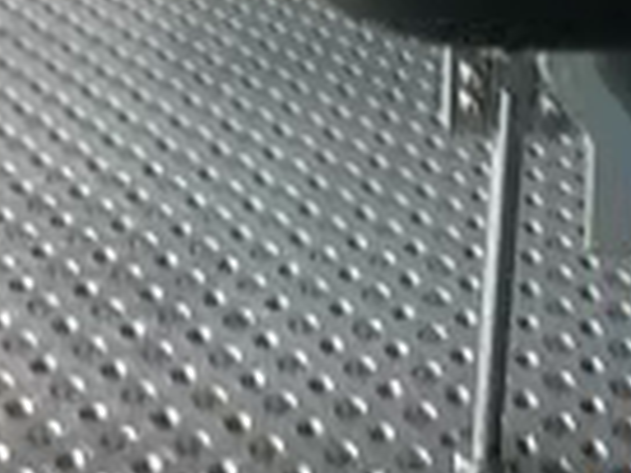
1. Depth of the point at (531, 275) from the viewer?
~18.5 inches
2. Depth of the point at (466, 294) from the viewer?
~18.1 inches
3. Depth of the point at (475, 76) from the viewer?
~12.7 inches
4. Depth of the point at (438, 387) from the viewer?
~16.5 inches
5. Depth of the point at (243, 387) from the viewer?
~16.7 inches
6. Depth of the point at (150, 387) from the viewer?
~16.6 inches
